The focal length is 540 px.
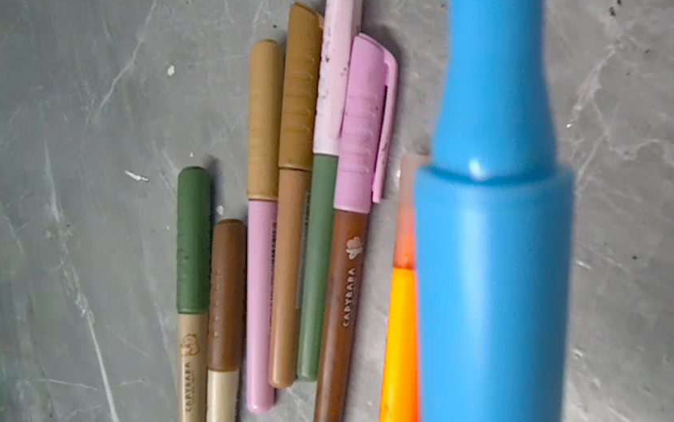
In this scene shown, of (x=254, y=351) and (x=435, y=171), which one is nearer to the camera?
(x=435, y=171)

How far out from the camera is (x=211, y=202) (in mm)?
265

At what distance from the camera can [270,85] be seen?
0.23 m

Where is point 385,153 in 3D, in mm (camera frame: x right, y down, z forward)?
(20, -19, 200)

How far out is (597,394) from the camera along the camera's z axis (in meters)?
0.14

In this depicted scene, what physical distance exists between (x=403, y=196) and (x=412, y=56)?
1.84 inches

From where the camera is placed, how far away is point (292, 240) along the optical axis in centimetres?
21.9

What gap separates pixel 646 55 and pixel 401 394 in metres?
0.12

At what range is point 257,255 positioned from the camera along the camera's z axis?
0.23m

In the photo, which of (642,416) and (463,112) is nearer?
(463,112)

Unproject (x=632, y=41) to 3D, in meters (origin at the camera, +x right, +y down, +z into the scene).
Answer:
(0.086, -0.047, 0.148)

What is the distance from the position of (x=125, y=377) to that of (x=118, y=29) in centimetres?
16.3

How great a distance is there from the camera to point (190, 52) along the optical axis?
281mm

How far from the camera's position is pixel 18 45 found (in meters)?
0.38

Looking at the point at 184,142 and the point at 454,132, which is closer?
the point at 454,132

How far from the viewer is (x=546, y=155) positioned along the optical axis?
42 mm

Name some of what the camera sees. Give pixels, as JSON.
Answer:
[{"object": "blue pen", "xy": [491, 305]}]
